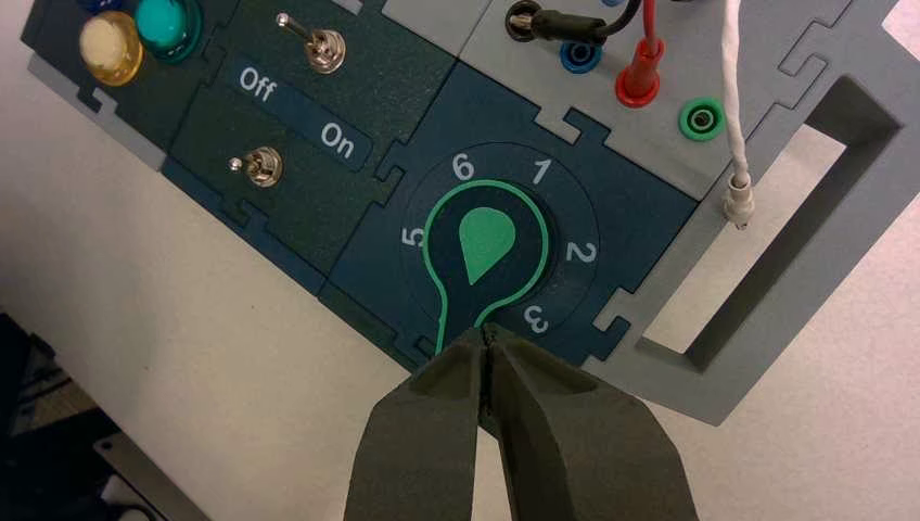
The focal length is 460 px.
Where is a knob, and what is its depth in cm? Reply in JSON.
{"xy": [483, 244], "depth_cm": 14.6}
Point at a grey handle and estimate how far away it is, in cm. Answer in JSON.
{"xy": [807, 232], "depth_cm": 14.6}
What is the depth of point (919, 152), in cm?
13.3
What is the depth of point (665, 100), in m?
0.15
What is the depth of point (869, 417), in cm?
21.2
